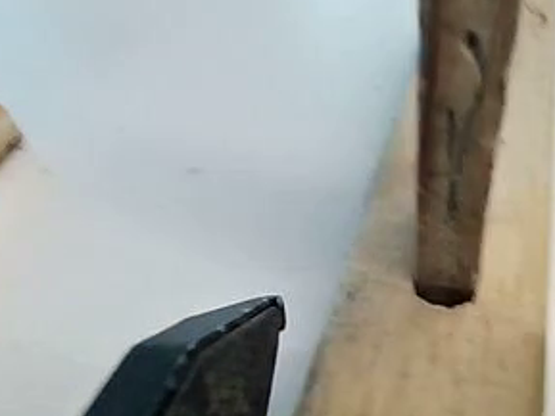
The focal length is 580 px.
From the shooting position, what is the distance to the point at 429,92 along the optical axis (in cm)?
7.8

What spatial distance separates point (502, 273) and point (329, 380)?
0.039 metres

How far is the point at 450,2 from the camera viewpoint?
68 mm

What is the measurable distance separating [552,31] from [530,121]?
48 millimetres

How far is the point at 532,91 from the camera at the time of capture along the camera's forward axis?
150 millimetres

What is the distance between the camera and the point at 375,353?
0.098m

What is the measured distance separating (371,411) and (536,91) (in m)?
0.103

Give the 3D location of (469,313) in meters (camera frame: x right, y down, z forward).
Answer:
(0.034, 0.019, 0.101)

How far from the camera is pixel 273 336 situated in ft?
0.307

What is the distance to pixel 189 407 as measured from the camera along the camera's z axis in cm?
6.8

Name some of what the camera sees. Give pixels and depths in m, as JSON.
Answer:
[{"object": "leg", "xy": [467, 102], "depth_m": 0.076}]

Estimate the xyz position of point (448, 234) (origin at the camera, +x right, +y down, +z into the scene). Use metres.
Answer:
(0.028, 0.004, 0.093)

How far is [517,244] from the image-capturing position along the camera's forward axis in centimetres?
10.9

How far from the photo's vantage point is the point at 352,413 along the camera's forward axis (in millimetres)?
91

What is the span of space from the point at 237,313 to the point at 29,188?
0.108 meters
